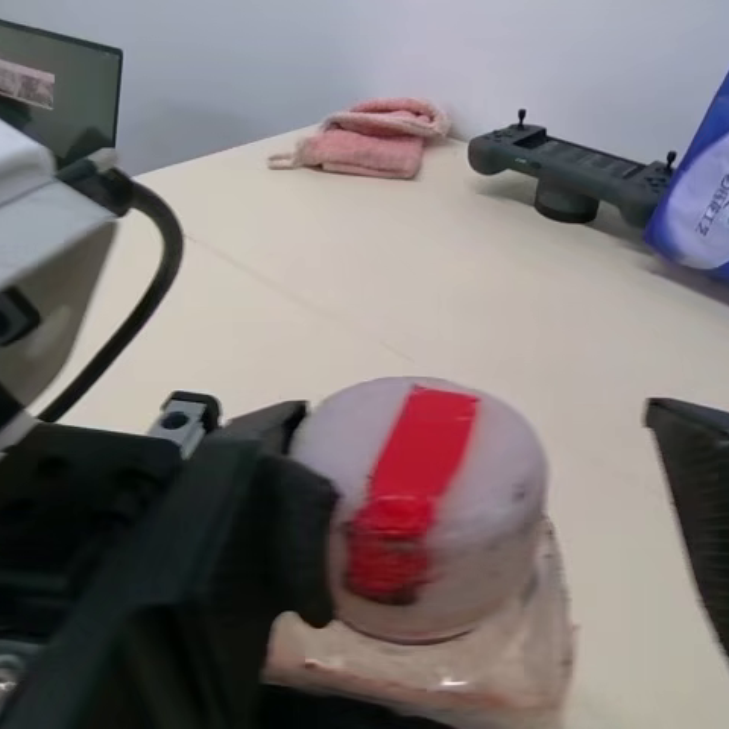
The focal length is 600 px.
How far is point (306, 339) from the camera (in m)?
0.404
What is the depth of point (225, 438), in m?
0.083
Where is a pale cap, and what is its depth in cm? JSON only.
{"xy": [422, 501], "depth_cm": 8.3}
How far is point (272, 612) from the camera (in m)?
0.078
